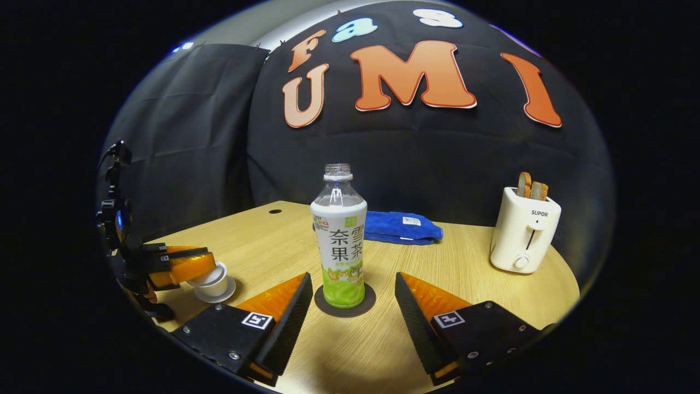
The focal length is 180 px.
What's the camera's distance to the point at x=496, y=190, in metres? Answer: Looking through the camera, the point at x=496, y=190 is about 0.348 m away.
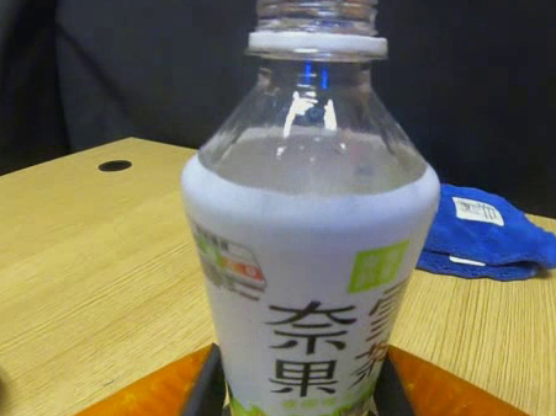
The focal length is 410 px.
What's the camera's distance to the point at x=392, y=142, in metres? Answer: Looking through the camera, the point at x=392, y=142 is about 0.077 m away.
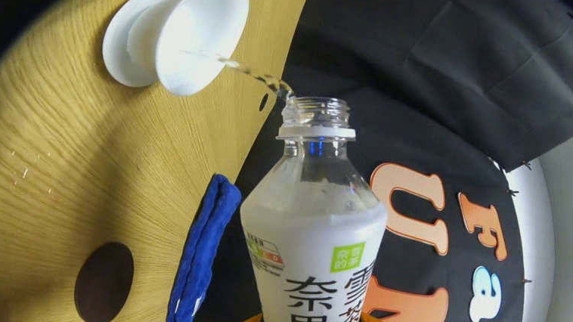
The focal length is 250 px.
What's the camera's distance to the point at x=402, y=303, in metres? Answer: Looking through the camera, the point at x=402, y=303 is about 0.459 m away.
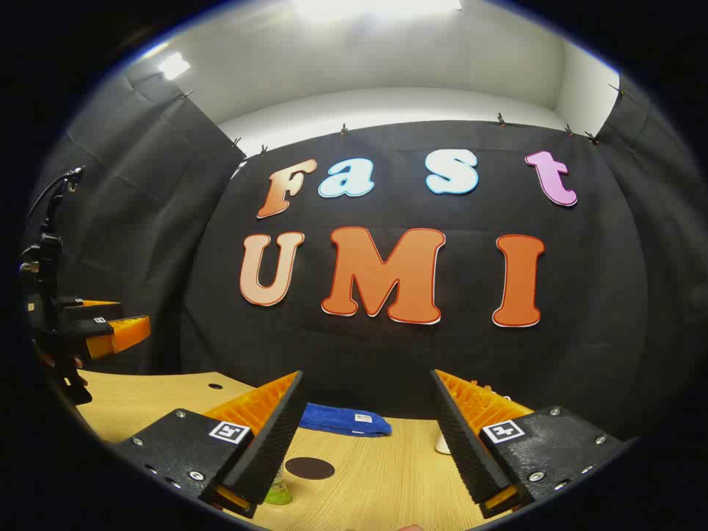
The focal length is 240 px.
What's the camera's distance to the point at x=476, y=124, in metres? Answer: Looking through the camera, the point at x=476, y=124 is about 0.877 m away.
